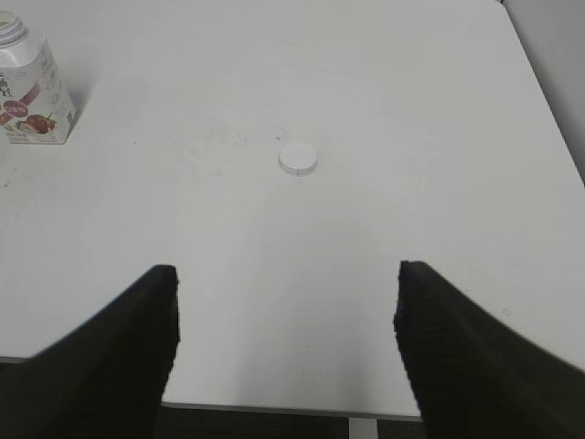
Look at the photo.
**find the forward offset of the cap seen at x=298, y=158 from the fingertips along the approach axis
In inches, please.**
about 12.6 in

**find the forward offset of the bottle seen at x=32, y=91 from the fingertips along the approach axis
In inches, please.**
about 11.9 in

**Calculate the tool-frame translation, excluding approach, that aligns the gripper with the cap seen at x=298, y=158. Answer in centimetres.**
1.4 cm to the right, then 7.1 cm down

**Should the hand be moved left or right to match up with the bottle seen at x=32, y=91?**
left

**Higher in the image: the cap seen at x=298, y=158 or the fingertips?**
the cap seen at x=298, y=158

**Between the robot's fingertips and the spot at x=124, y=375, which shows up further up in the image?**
the robot's fingertips

